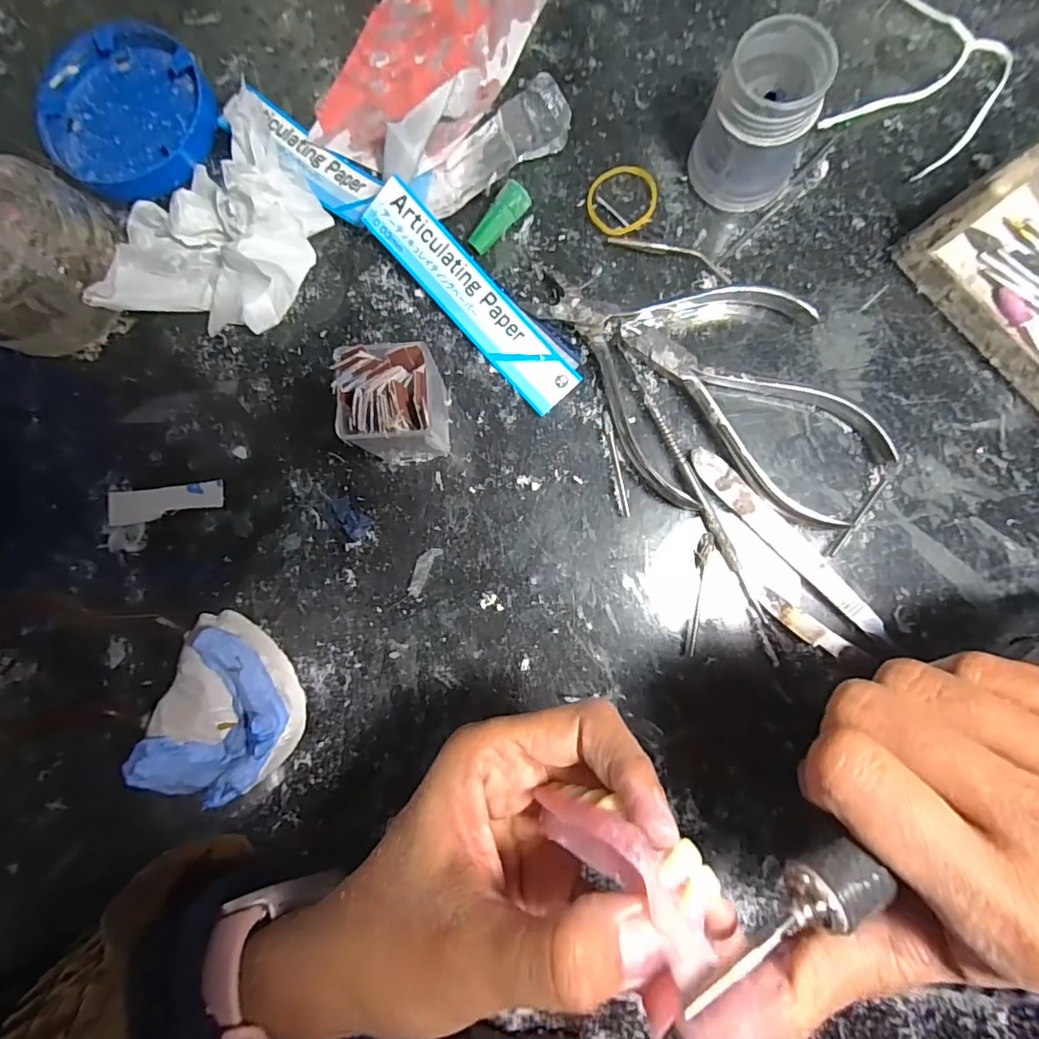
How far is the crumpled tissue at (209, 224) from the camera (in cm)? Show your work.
Edge pixels: (261, 104), (85, 302)
Actual size ≈ 11.8 cm
Size in pixels = √((261 − 85)² + (302 − 104)²) = 265 px
Focal length ≈ 530 px
Distance = focal length × actual size ÷ size in pixels = 530 × 11.8 ÷ 265 = 23.6 cm
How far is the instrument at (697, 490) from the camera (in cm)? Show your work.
Edge pixels: (630, 355), (779, 661)
Actual size ≈ 14.4 cm
Size in pixels = √((779 − 630)² + (661 − 355)²) = 340 px
Distance = focal length × actual size ÷ size in pixels = 530 × 14.4 ÷ 340 = 22.4 cm
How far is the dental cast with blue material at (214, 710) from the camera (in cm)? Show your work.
Edge pixels: (240, 613), (151, 792)
Actual size ≈ 8.3 cm
Size in pixels = √((240 − 151)² + (792 − 613)²) = 200 px
Distance = focal length × actual size ÷ size in pixels = 530 × 8.3 ÷ 200 = 22.0 cm
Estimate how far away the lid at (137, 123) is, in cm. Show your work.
Edge pixels: (34, 111), (218, 111)
Actual size ≈ 8.9 cm
Size in pixels = 218 − 34 = 184 px
Distance = focal length × actual size ÷ size in pixels = 530 × 8.9 ÷ 184 = 25.6 cm
